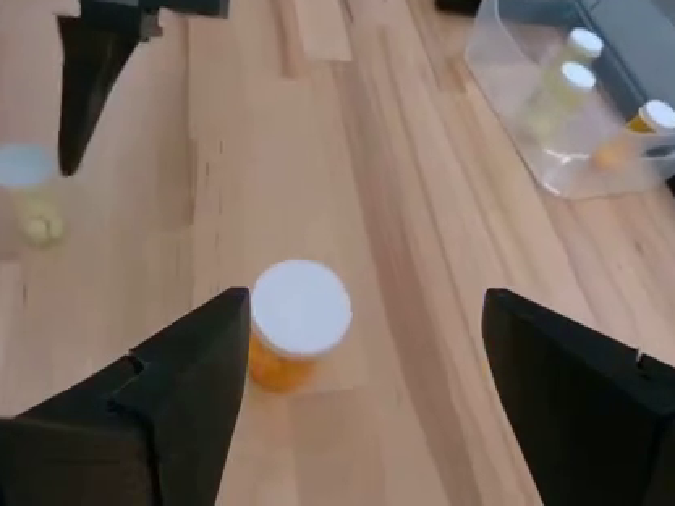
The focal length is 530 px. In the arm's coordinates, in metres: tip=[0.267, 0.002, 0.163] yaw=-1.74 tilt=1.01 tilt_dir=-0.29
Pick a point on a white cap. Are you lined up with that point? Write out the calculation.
White cap: at (300, 296)
Spot straight below the gripper: (271, 478)
Gap right in the image ~ 0.001 m
Gap up in the image ~ 0.063 m
Image right, in the arm's axes = (cos(yaw), sin(yaw)) = (cos(-1.74), sin(-1.74)) = (-0.168, -0.986)
Image up, in the arm's axes = (-sin(yaw), cos(yaw)) = (0.986, -0.168)
Move = gap right * image right + gap up * image up = 0.001 * (-0.168, -0.986) + 0.063 * (0.986, -0.168) = (0.062, -0.012) m
Goal = tip + move = (0.267, 0.002) + (0.062, -0.012) = (0.329, -0.010) m
Length of the move = sqrt(0.062**2 + (-0.012)**2) = 0.063 m
Lined up (within 0.02 m)? 0.063 >= 0.02, so no
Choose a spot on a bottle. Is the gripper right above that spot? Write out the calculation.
Bottle: at (656, 120)
Spot straight below the gripper: (271, 478)
Gap right in the image ~ 0.252 m
Gap up in the image ~ 0.229 m
Image right, in the arm's axes = (cos(yaw), sin(yaw)) = (cos(-1.74), sin(-1.74)) = (-0.168, -0.986)
Image up, in the arm's axes = (-sin(yaw), cos(yaw)) = (0.986, -0.168)
Move = gap right * image right + gap up * image up = 0.252 * (-0.168, -0.986) + 0.229 * (0.986, -0.168) = (0.183, -0.287) m
Goal = tip + move = (0.267, 0.002) + (0.183, -0.287) = (0.450, -0.285) m
Length of the move = sqrt(0.183**2 + (-0.287)**2) = 0.340 m
Lined up (within 0.02 m)? 0.340 >= 0.02, so no
